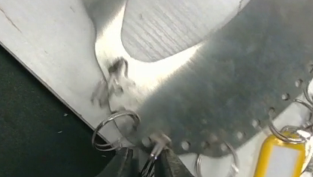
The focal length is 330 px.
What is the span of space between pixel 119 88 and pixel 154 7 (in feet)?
0.130

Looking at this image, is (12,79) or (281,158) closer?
(12,79)

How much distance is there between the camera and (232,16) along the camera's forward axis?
6.17 inches

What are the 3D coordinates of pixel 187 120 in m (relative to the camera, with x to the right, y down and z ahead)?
(0.014, 0.015, 0.152)

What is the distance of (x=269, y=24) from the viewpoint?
157 millimetres

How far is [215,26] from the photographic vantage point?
15.5 centimetres

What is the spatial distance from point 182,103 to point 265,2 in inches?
2.41

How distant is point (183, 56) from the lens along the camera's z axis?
152 mm

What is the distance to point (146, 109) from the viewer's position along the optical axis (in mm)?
149

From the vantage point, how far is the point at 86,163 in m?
0.145

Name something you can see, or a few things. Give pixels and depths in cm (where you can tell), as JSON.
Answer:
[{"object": "yellow-headed key", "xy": [275, 171], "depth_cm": 16.0}, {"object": "keyring", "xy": [292, 124]}]

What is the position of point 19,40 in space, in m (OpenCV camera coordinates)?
(-0.058, -0.020, 0.140)

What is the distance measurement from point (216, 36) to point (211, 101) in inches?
1.20

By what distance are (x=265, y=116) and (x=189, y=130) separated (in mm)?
39

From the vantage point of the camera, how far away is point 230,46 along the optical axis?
15.5cm

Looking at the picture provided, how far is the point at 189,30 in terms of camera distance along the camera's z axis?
6.02 inches
